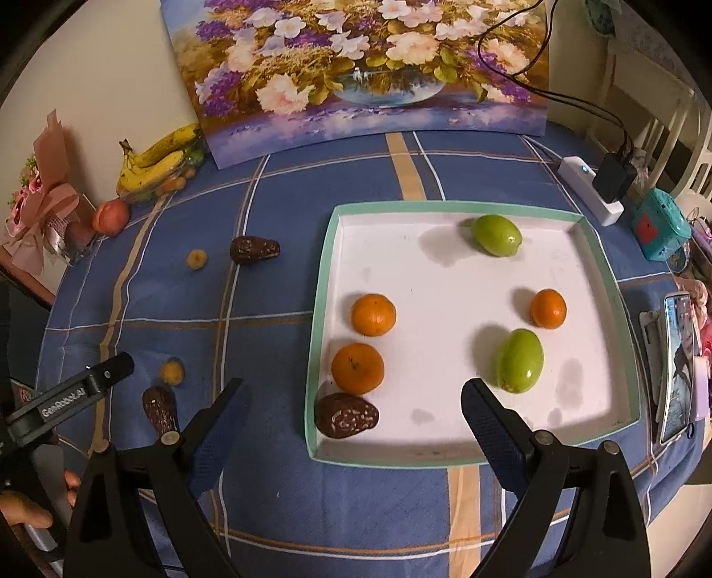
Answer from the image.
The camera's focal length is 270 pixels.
Order the point at column 314, row 284 and the white tray @ column 444, row 451 by distance to the camera: which is closest? Return JSON.

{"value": "white tray @ column 444, row 451"}

How far back from the lens is the date @ column 345, row 416? (Unit: cm) Round it. Return JSON.

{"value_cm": 18}

Camera distance of the flower painting @ column 369, row 71? (Unit: cm) Round it. Return JSON.

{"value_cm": 28}

hey which is further back, the point at column 374, row 393 or the point at column 211, row 354
Return JSON.

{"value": "point at column 211, row 354"}

camera to the point at column 564, row 397 distance pls
(Unit: cm) Round it. Return JSON.

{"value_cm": 17}

Estimate how far from the lens the point at column 229, row 484 is. (Unit: cm) Round it. Return JSON.

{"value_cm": 18}

Who is nearer to the camera, the point at column 406, row 329 or the point at column 406, row 459? Return JSON.

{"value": "point at column 406, row 459"}

